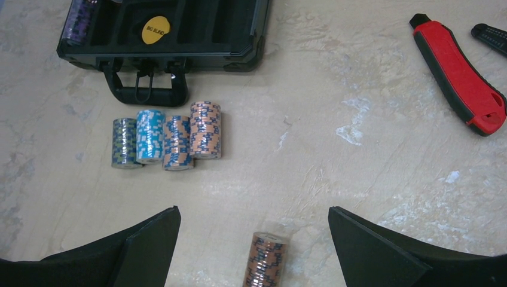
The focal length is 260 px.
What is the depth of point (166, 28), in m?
0.376
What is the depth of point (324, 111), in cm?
32.3
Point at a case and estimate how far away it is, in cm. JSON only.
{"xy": [213, 40], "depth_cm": 33.1}
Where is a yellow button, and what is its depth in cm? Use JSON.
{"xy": [157, 27], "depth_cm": 38.1}
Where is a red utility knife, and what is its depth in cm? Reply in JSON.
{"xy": [476, 101], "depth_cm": 26.0}
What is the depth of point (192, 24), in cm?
36.0
